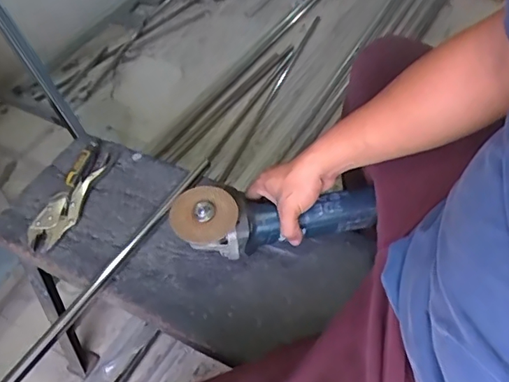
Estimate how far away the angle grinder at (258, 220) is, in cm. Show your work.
Opposite edges: (169, 221), (375, 222)
Physical size across the view: about 28.8 cm
Size in the image = sqrt((375 - 169)^2 + (222 - 221)^2) = 206 px
Focal length: about 500 px
Depth = focal length * physical size / size in the image = 500 * 28.8 / 206 = 69.9 cm
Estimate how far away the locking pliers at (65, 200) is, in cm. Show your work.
Opposite edges: (99, 148), (31, 248)
Physical size across the view: about 19.9 cm
Size in the image = sqrt((99 - 31)^2 + (248 - 148)^2) = 121 px
Depth = focal length * physical size / size in the image = 500 * 19.9 / 121 = 82.2 cm
